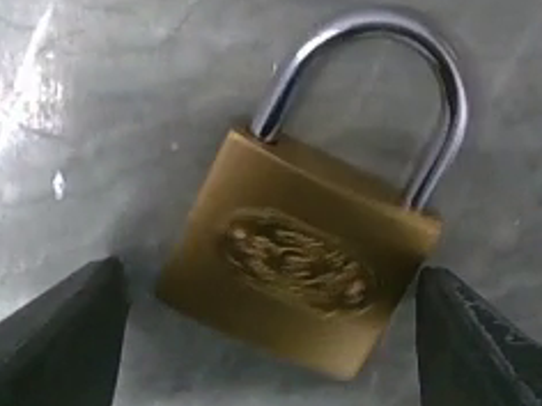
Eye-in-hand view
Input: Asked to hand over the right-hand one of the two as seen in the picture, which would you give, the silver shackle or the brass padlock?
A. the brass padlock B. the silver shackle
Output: B
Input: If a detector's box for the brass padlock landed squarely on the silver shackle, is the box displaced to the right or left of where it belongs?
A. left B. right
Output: B
